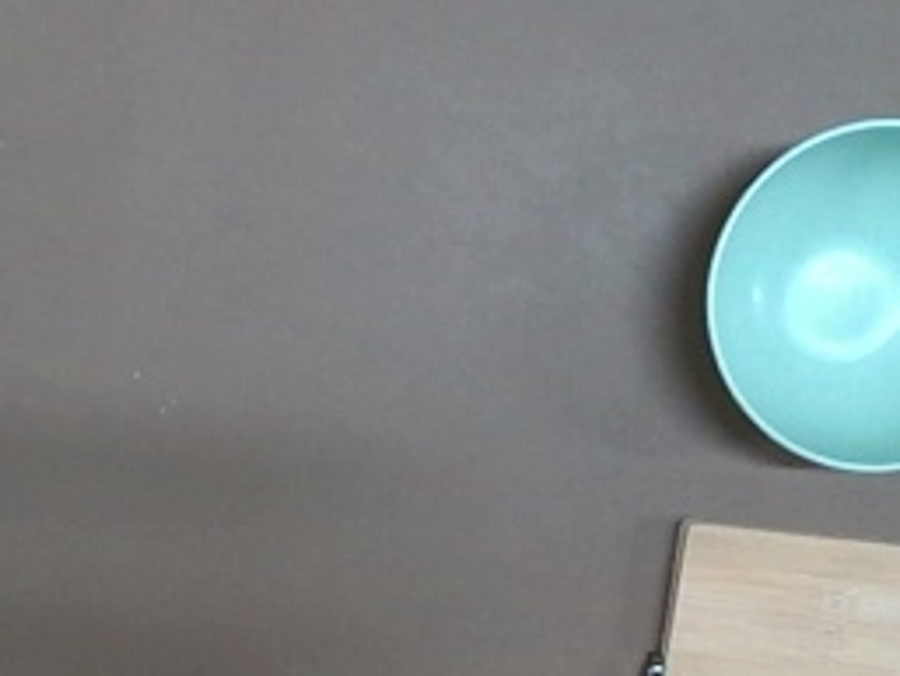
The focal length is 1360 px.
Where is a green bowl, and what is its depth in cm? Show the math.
Location: (887, 285)
Edge pixels: (882, 120), (882, 471)
Span in the image = 471 − 120 = 351 px
Real span ≈ 13.6 cm
Distance = focal length × real span ÷ span in the image = 1360 × 13.6 ÷ 351 = 52.7 cm
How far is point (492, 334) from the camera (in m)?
0.576
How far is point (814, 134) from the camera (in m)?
0.559
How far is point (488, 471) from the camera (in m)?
0.584
